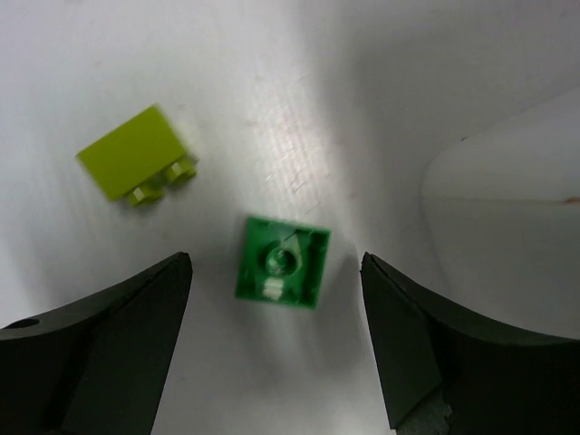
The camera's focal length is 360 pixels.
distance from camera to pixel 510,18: 15.8 centimetres
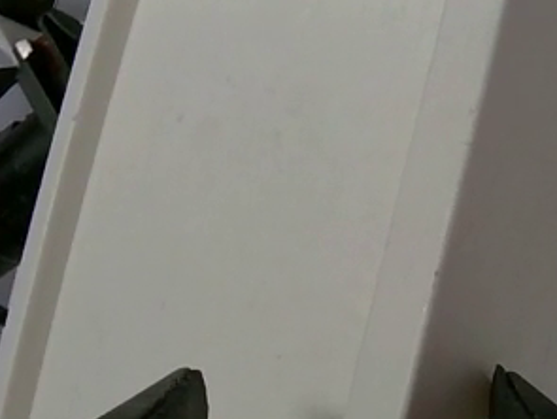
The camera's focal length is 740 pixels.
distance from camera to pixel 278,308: 20.0 centimetres
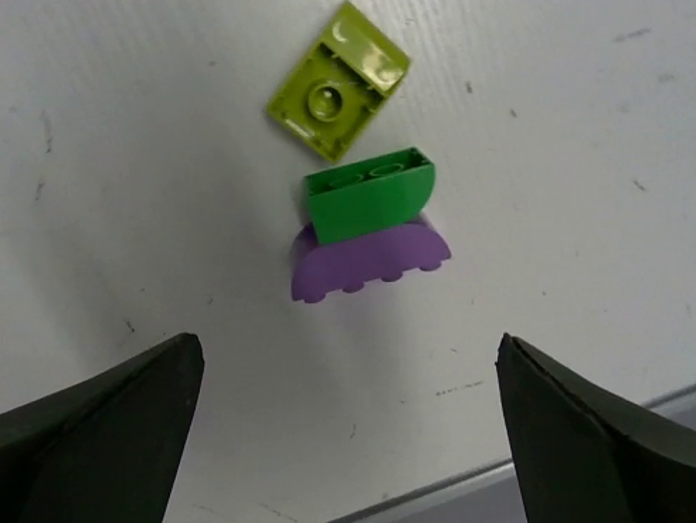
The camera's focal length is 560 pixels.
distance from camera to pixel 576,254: 25.1 centimetres
